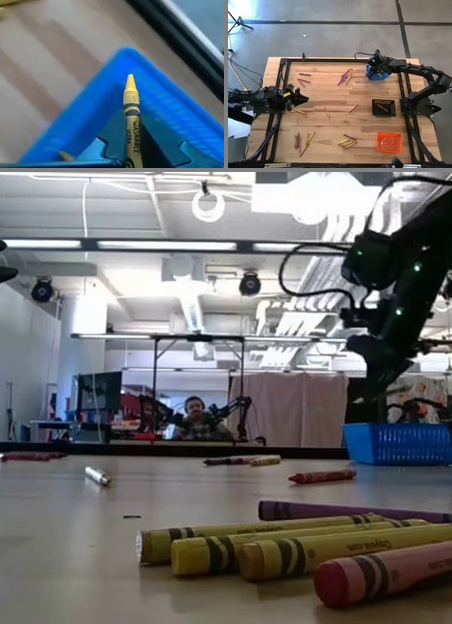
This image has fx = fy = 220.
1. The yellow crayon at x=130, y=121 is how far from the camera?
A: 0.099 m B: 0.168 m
A
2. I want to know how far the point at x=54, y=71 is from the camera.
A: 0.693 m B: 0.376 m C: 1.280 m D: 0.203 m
D
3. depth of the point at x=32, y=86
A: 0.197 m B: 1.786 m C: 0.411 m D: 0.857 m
A
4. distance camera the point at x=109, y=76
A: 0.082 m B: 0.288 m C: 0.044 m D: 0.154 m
D
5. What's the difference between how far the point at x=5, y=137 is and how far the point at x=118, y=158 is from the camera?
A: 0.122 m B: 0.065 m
A
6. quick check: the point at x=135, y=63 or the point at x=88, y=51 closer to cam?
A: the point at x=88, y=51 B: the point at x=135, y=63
B
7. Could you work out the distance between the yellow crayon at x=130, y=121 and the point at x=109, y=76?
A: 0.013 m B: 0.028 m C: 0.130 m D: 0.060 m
D
